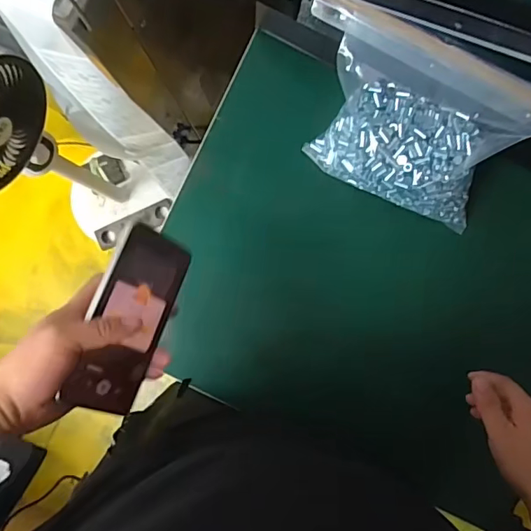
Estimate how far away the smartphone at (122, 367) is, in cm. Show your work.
Edge pixels: (162, 233), (89, 409)
Real span parallel to the image plane ≈ 16.6 cm
Span in the image = √((162 - 89)² + (409 - 233)²) = 191 px
Focal length ≈ 500 px
Depth = focal length × real span / span in the image = 500 × 16.6 / 191 = 43.5 cm
